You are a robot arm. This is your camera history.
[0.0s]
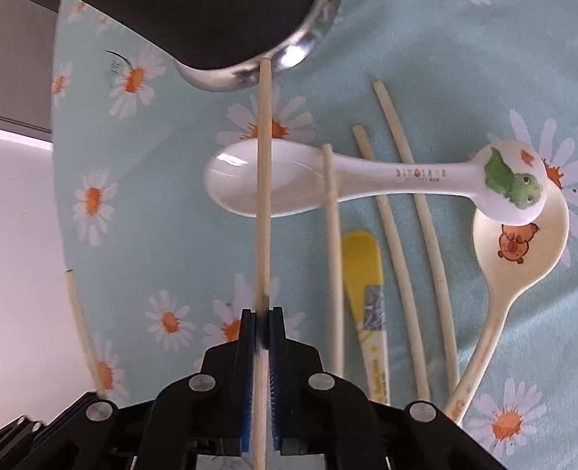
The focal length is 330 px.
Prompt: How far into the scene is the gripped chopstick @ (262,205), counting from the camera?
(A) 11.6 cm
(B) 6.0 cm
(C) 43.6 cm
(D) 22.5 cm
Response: (A) 11.6 cm

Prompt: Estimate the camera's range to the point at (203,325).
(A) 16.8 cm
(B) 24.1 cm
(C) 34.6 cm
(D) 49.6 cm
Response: (A) 16.8 cm

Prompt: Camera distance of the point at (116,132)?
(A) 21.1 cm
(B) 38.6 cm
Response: (A) 21.1 cm

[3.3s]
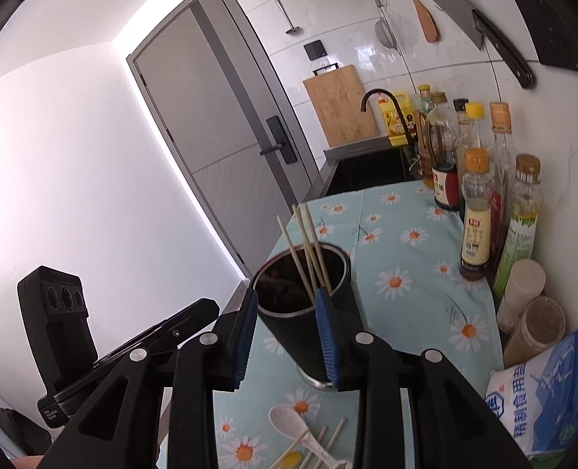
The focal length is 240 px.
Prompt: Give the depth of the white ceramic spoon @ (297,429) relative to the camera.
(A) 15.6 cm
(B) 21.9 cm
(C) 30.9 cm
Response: (B) 21.9 cm

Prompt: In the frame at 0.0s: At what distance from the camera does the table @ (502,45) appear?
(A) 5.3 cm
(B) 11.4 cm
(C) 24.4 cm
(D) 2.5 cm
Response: (B) 11.4 cm

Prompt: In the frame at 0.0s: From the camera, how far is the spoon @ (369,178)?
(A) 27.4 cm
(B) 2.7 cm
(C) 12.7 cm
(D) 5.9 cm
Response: (C) 12.7 cm

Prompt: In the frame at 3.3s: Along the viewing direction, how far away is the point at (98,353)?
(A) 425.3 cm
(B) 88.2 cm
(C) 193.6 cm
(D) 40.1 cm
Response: (B) 88.2 cm

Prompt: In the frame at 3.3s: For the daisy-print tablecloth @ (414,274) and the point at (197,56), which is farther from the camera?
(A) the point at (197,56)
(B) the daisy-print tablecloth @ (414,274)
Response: (A) the point at (197,56)

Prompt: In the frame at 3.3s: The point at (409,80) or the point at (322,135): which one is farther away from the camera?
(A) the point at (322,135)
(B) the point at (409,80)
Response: (A) the point at (322,135)

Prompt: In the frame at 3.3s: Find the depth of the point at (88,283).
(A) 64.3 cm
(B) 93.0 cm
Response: (B) 93.0 cm

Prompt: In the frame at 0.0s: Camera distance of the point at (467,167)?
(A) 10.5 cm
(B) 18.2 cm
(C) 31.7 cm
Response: (A) 10.5 cm

